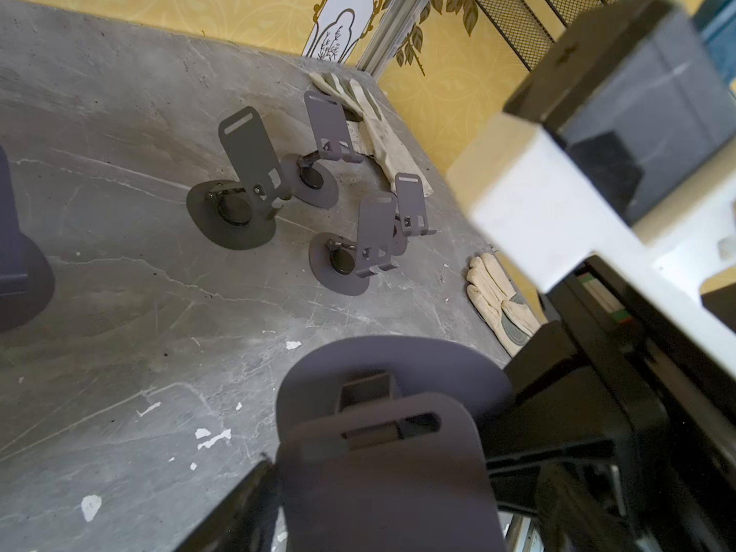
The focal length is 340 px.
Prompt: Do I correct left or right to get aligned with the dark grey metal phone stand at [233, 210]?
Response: left

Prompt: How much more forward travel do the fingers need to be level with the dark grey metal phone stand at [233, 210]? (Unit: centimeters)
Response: 29.0 cm

